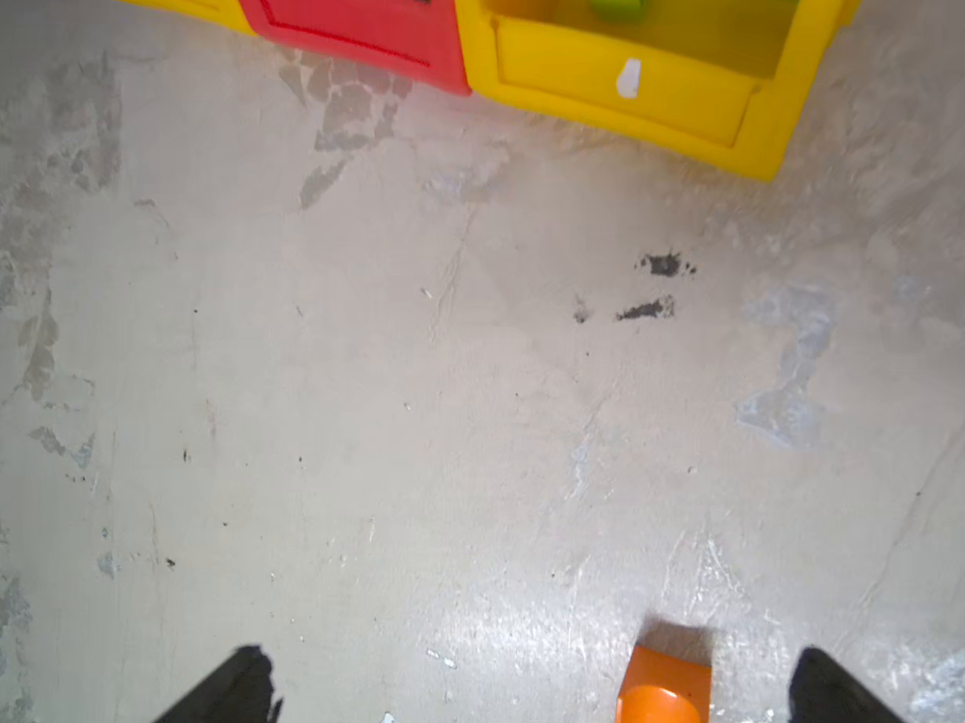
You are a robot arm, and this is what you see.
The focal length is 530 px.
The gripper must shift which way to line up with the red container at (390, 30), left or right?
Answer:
Left.
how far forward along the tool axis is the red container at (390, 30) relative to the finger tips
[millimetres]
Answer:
189 mm.
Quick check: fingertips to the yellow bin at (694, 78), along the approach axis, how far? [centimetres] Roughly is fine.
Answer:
13 cm.
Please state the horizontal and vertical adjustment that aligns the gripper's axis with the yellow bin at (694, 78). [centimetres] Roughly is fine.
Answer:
Right by 5 cm / up by 9 cm.
